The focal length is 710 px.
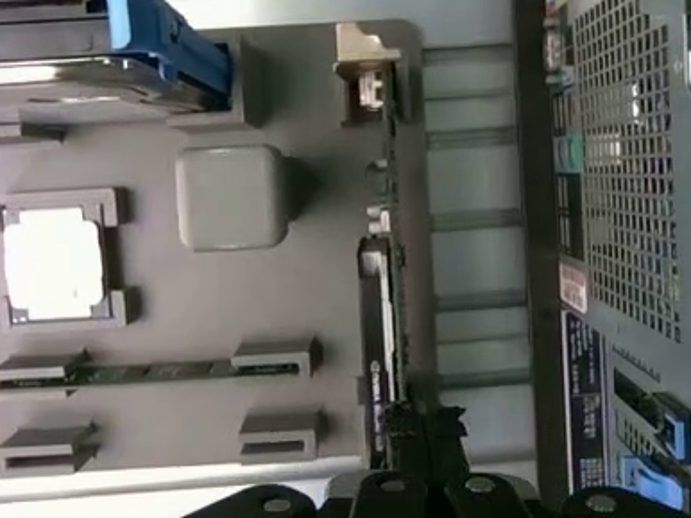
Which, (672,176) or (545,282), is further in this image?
(545,282)

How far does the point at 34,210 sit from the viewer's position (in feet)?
1.080

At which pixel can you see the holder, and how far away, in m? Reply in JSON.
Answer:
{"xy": [172, 325], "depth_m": 0.345}

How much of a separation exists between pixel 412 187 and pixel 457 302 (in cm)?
6.1

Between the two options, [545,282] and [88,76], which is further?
[545,282]

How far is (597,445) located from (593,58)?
0.595 feet

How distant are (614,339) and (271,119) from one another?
0.181m

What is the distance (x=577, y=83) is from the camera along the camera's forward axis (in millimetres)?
275

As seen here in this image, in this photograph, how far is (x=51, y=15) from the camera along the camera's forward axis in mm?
183

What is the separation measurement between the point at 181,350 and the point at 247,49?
0.146 metres

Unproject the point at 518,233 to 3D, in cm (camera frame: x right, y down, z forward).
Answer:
(8.4, -1.2, 33.9)

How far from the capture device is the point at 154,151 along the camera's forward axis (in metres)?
0.335

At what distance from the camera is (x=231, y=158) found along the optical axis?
195mm

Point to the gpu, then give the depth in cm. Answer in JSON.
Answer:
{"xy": [382, 325], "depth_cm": 26.4}

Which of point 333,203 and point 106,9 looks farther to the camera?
point 333,203

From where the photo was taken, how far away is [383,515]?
9.8 cm

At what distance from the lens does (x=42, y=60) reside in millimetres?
184

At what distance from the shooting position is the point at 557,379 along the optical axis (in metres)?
0.331

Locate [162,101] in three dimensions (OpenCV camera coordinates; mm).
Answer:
(-65, -56, 251)
